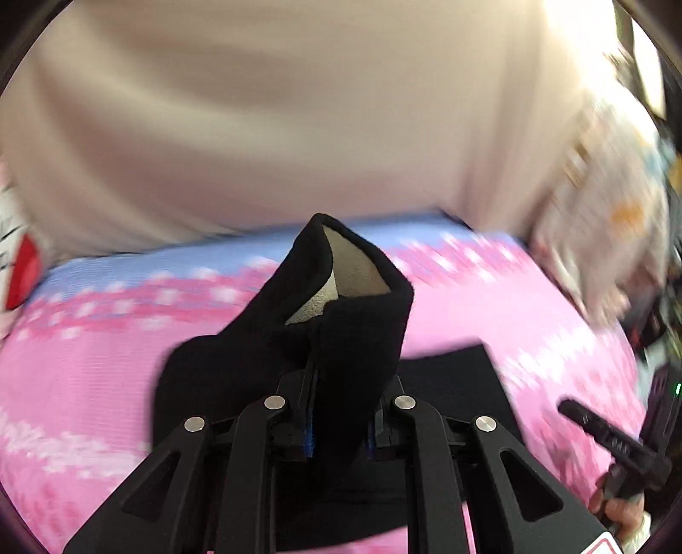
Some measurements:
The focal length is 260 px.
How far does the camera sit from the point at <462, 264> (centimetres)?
Roughly 49.3 centimeters

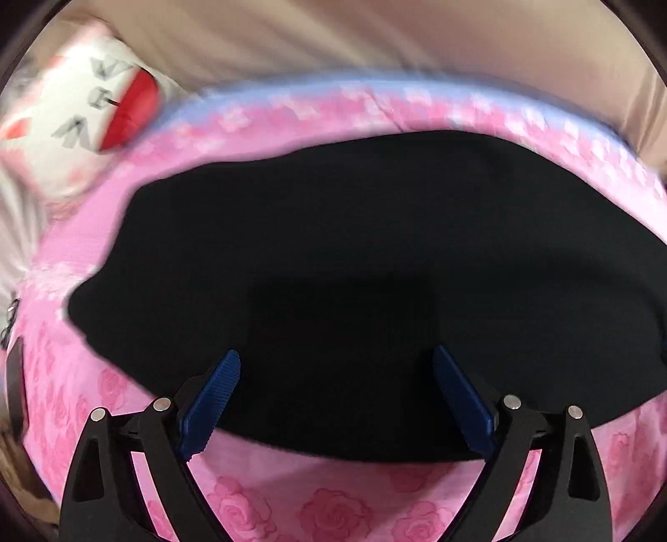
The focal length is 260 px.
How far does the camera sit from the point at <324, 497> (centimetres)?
Roughly 8.1 centimeters

